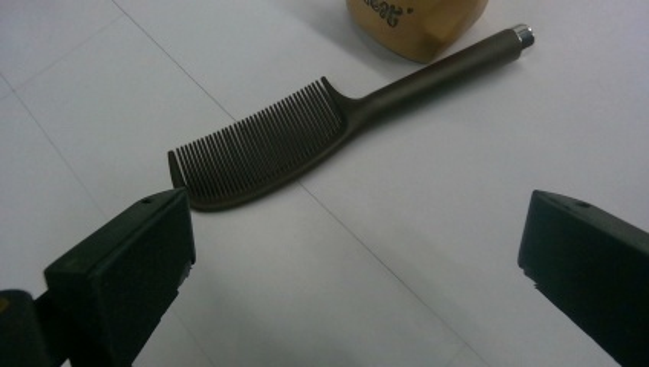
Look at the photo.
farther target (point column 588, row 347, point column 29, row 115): point column 29, row 115
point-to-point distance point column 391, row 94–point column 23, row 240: 8.8 in
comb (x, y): column 260, row 150
